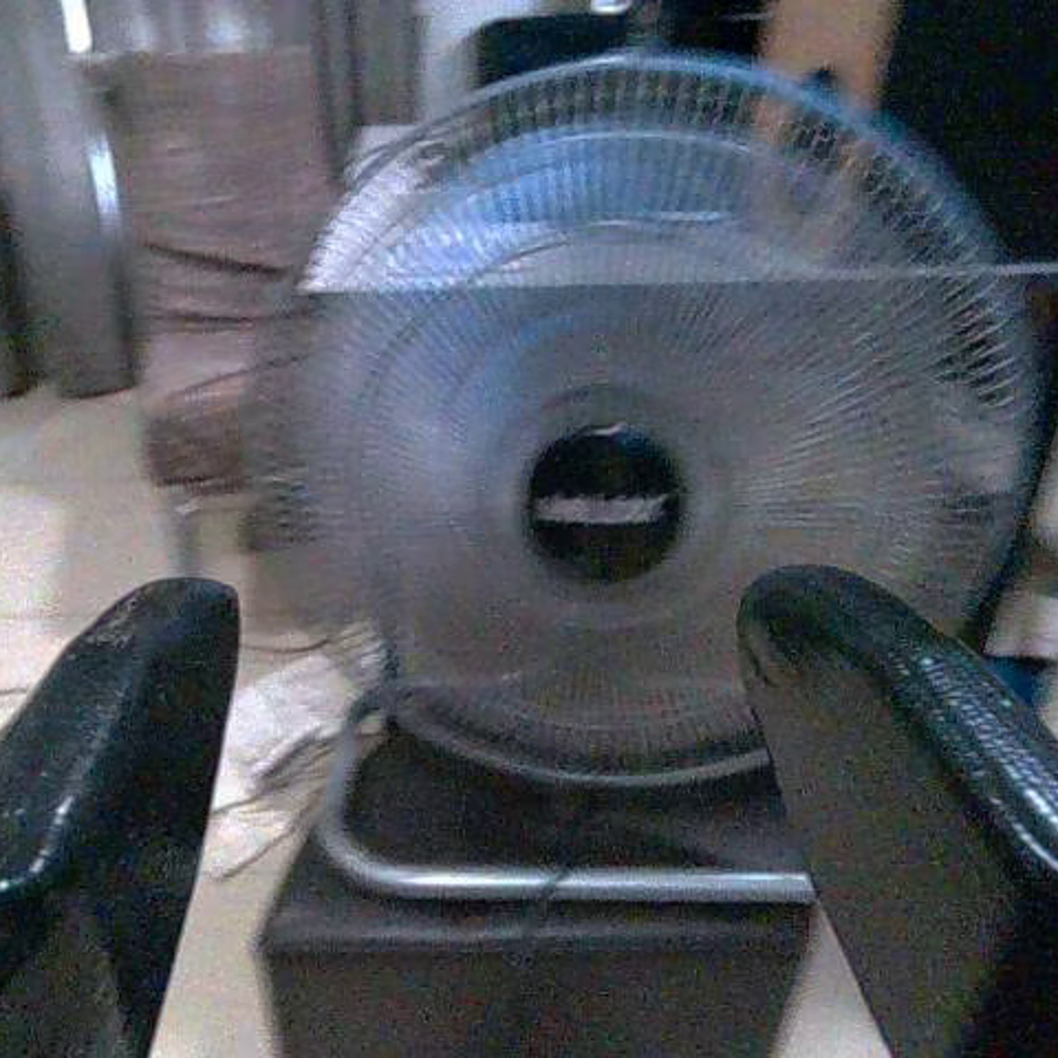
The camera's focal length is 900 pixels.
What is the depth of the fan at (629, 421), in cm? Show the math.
Actual size ≈ 43.1 cm
Endpoints: (303, 287), (994, 571)
Size in the image = sqrt((994 - 303)^2 + (571 - 287)^2) = 747 px
Depth = focal length * actual size / size in the image = 900 * 43.1 / 747 = 51.9 cm
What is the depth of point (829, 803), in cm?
8.3
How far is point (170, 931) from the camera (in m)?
0.079
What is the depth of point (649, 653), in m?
0.556
